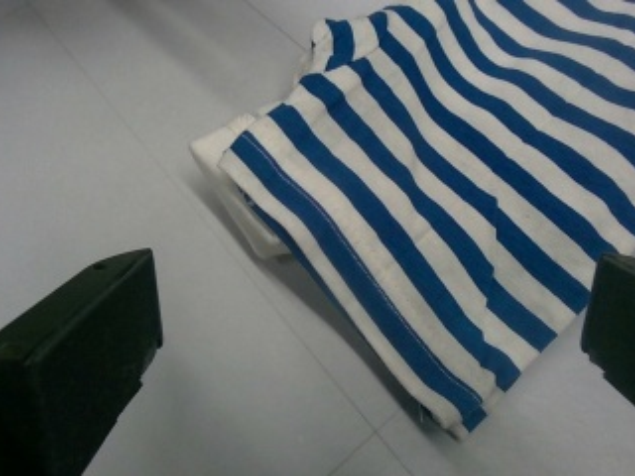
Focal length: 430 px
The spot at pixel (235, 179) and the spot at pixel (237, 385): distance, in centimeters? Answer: 7.4 centimeters
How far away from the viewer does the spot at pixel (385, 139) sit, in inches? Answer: 6.3 inches
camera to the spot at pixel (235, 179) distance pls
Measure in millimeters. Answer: 150 millimeters
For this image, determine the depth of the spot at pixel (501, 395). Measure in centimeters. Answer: 14.1 centimeters
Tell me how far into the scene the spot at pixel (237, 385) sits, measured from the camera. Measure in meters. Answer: 0.157 meters
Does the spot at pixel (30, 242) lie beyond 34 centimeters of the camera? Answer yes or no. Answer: No
